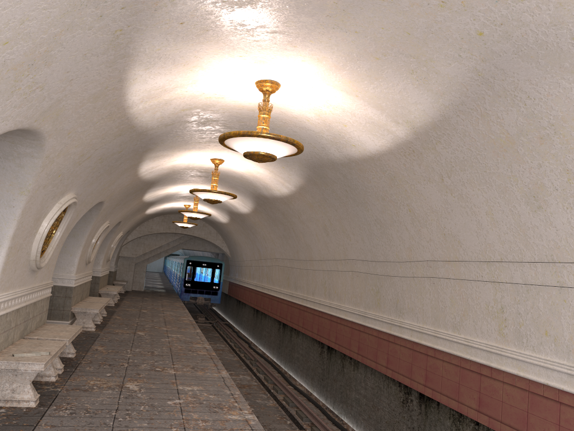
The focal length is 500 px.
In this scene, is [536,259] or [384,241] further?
[384,241]

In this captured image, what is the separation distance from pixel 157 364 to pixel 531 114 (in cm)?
704

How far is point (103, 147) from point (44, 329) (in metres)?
3.35

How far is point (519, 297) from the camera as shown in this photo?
211 inches

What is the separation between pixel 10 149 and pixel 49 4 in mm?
2512

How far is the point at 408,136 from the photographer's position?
19.1 feet

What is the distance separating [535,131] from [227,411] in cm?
476

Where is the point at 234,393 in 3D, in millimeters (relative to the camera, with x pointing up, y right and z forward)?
(-2571, -757, 7180)

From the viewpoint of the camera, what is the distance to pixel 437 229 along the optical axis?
6.57 m

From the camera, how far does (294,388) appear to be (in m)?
12.2

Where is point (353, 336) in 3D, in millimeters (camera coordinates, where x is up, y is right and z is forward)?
(-2347, 1291, 9658)

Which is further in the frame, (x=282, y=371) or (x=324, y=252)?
(x=282, y=371)

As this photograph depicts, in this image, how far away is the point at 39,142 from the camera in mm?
4809

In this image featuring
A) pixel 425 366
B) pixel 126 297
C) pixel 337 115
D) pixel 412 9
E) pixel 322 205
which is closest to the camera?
pixel 412 9

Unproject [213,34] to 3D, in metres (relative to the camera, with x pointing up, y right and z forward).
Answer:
(1.63, -0.67, 4.49)

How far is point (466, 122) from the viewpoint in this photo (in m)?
4.89

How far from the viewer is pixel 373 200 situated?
7849 millimetres

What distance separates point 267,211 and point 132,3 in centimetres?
1046

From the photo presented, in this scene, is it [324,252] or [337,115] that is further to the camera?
[324,252]

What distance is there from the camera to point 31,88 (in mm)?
3704

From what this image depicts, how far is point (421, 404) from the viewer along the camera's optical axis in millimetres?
7267

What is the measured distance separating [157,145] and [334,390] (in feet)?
20.3

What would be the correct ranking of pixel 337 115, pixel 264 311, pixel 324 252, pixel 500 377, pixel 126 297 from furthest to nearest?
1. pixel 126 297
2. pixel 264 311
3. pixel 324 252
4. pixel 337 115
5. pixel 500 377
